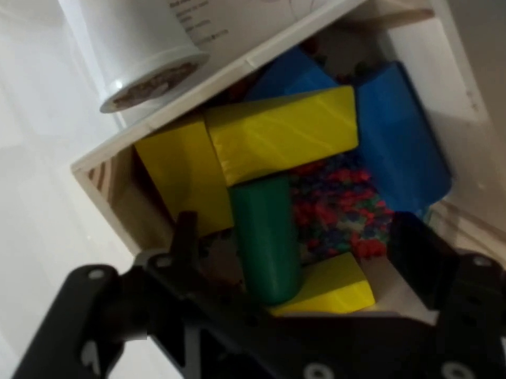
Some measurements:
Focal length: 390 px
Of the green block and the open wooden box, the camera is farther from the green block.
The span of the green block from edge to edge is 2.8 cm.
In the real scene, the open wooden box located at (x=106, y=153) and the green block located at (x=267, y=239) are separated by 8.2 cm, point to point.
